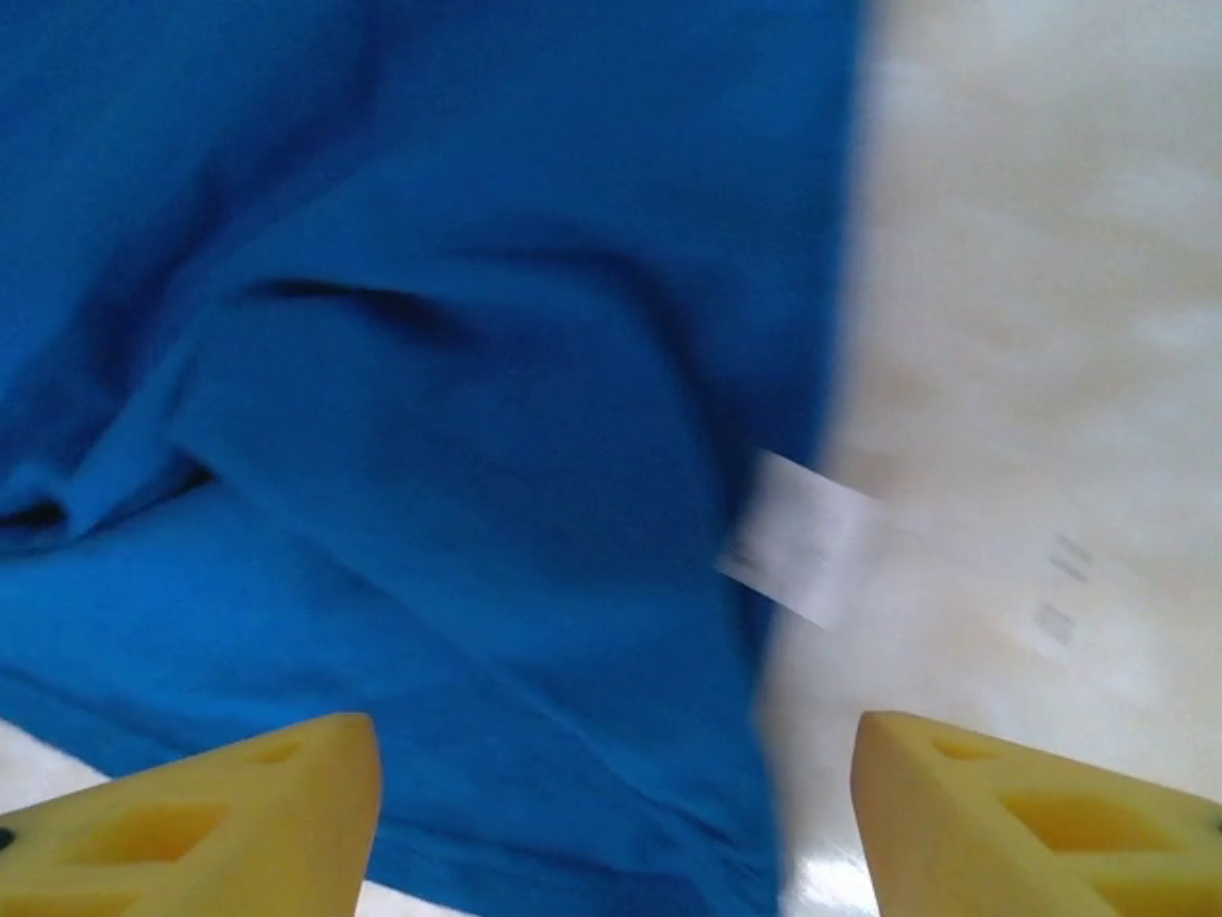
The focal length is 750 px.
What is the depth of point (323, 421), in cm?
19.6
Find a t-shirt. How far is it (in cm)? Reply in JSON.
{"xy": [421, 421], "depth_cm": 19.3}
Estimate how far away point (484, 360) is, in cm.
19.1
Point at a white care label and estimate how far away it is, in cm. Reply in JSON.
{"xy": [802, 539], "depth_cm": 17.6}
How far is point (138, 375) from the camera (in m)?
0.231
